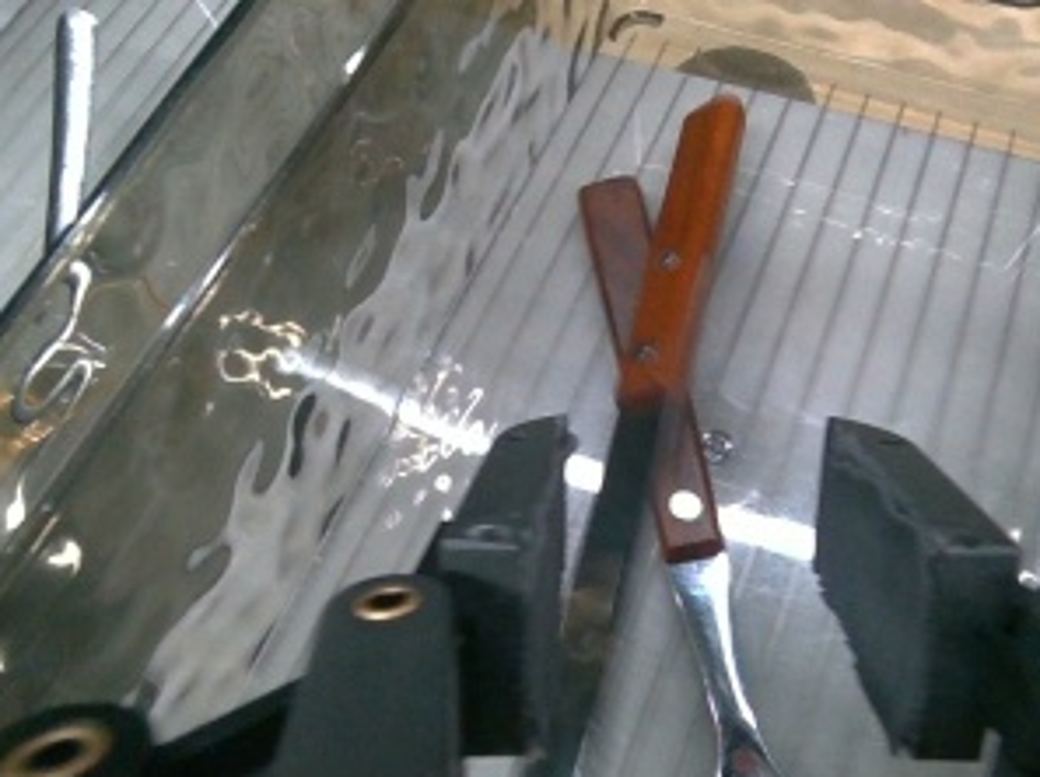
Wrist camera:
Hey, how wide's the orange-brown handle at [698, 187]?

About 1.5 centimeters, judging by the image.

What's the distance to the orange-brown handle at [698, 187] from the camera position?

About 18.7 centimeters from the camera.

